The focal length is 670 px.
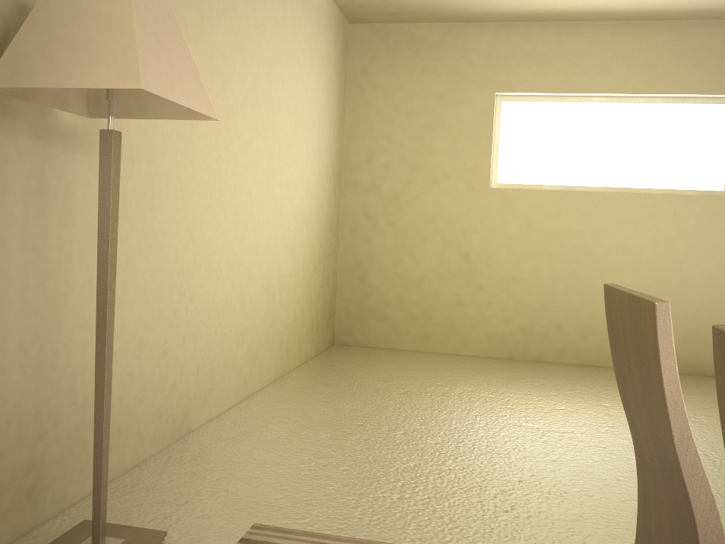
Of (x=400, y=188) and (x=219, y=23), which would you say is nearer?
(x=219, y=23)

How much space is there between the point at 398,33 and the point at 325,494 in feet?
15.0

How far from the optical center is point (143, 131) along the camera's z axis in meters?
2.88

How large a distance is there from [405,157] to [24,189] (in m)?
4.31

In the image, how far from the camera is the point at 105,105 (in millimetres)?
2370

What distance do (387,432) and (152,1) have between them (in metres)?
2.48

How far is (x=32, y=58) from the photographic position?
191 cm

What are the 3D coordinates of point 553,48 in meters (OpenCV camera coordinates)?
(1.67, -1.95, 5.85)

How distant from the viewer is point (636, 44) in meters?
5.70

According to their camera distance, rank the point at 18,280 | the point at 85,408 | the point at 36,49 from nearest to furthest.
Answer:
the point at 36,49, the point at 18,280, the point at 85,408

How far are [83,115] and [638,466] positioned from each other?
2.08m

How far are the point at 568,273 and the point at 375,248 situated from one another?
1.75 metres

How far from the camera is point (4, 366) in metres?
2.16

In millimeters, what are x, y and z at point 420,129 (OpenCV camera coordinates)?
(533, -1299, 6126)

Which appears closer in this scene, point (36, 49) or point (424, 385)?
point (36, 49)

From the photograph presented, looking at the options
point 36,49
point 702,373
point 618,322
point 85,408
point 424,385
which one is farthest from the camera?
point 702,373

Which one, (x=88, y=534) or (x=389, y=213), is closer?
(x=88, y=534)

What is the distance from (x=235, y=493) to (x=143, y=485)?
388 mm

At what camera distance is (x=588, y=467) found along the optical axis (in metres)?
3.26

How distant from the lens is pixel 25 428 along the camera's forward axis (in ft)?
7.47

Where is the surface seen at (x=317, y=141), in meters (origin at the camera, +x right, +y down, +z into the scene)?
(-0.36, -1.05, 5.44)

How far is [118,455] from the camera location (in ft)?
9.35

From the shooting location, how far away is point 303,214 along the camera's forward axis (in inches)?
204
